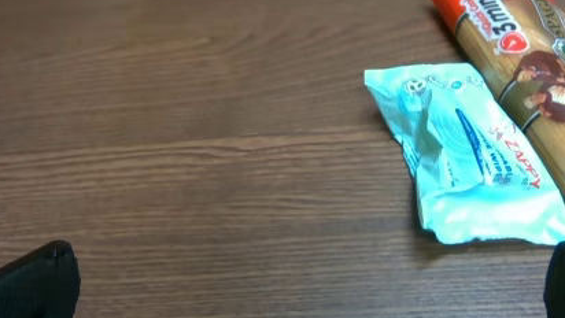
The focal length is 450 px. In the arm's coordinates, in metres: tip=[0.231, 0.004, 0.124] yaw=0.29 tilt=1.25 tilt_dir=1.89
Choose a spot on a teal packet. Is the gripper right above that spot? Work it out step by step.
Teal packet: pixel (488, 195)
Where the gripper would land: below the picture
Offset right in the picture ≈ 0.089 m
Offset up in the picture ≈ 0.092 m
Picture right, in the arm's axes = (cos(yaw), sin(yaw)) = (cos(0.29), sin(0.29)) = (0.958, 0.286)
Picture up, in the arm's axes = (-sin(yaw), cos(yaw)) = (-0.286, 0.958)
Move = offset right × picture right + offset up × picture up = 0.089 × (0.958, 0.286) + 0.092 × (-0.286, 0.958) = (0.059, 0.114) m
New position = tip + move = (0.231, 0.004) + (0.059, 0.114) = (0.290, 0.118) m
Length of the move = √(0.059² + 0.114²) = 0.128 m
Lined up (within 0.02 m)? 0.128 ≥ 0.02, so no
